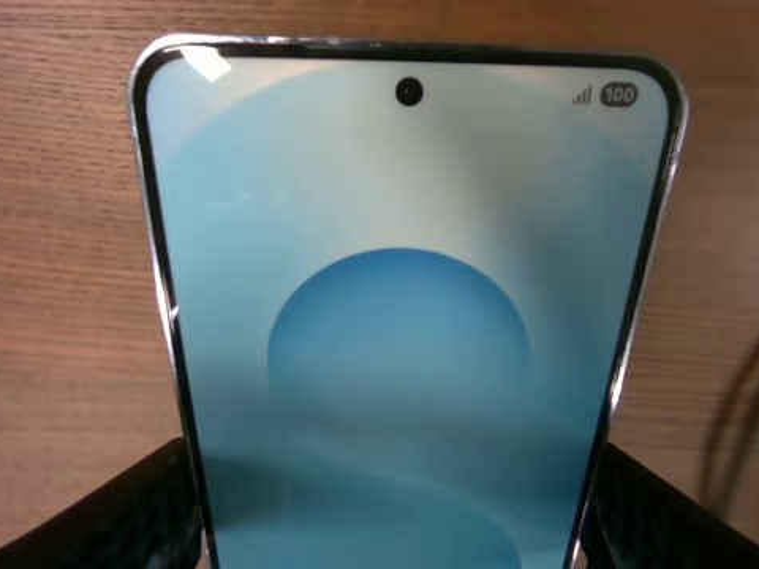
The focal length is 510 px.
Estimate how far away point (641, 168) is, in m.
0.071
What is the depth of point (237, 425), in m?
0.085
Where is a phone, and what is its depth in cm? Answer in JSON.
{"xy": [404, 190], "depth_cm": 7.2}
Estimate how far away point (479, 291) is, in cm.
7.7
